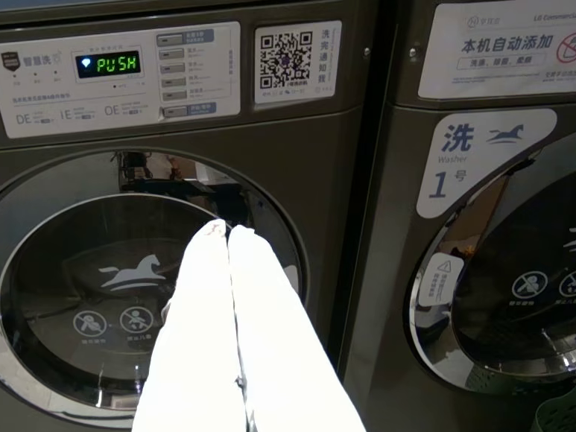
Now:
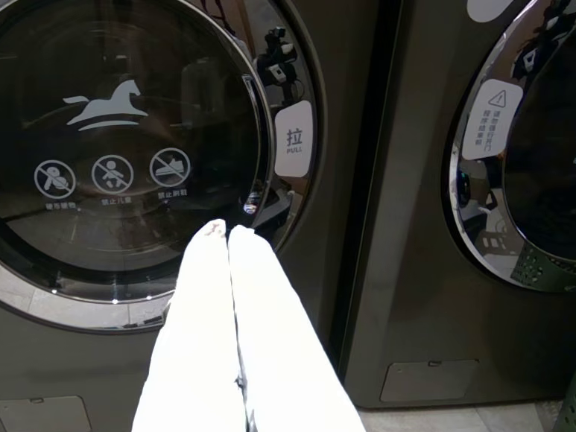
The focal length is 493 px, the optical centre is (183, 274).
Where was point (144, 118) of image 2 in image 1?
[162, 280]
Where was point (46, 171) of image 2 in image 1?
[83, 318]
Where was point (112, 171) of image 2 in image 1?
[136, 318]
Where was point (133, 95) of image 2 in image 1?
[154, 265]
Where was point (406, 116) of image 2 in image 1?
[373, 273]
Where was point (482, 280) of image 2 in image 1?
[442, 387]
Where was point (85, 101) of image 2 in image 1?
[116, 270]
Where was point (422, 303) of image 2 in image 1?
[392, 402]
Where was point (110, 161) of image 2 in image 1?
[135, 311]
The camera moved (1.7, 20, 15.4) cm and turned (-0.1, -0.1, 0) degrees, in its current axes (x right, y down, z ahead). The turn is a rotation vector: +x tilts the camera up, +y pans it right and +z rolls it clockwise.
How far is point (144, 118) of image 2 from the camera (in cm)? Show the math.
Same point in image 1: (162, 280)
Lens distortion: small
Corrected for the turn = (162, 280) rotated by (0.1, 0.1, 0) degrees = (163, 279)
Shift in y = 279 - 118 = 161 px
Pixels from centre = 279 - 274 = 5 px
Depth = (focal length * move down - pixels from centre * move ahead) / shift = (493 * 20 - 5 * 15.4) / 161 = (9860 - 77) / 161 = 9783 / 161 = 60.8 cm
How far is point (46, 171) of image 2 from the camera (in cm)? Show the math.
Same point in image 1: (83, 318)
Lens distortion: small
Corrected for the turn = (83, 318) rotated by (0.1, 0.1, 0) degrees = (84, 317)
Shift in y = 317 - 171 = 146 px
Pixels from centre = 317 - 274 = 43 px
Depth = (focal length * move down - pixels from centre * move ahead) / shift = (493 * 20 - 43 * 15.4) / 146 = (9860 - 662.2) / 146 = 9197.8 / 146 = 63.0 cm
